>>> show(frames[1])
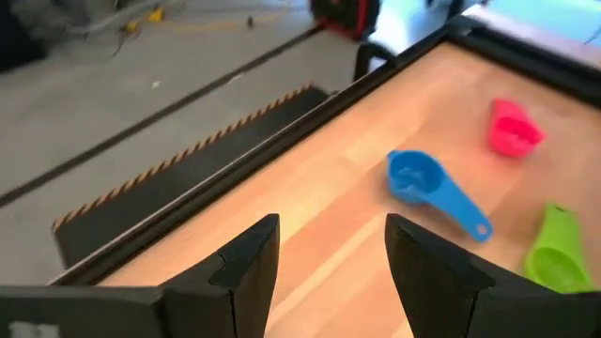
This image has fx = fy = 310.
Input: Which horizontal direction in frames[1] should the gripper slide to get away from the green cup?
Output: left
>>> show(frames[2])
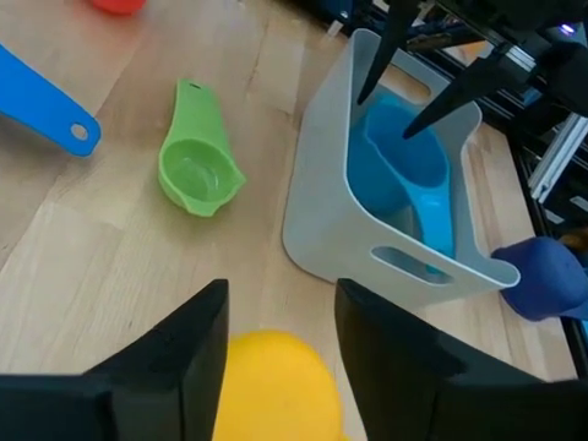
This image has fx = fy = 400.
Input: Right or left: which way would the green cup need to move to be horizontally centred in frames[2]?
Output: right
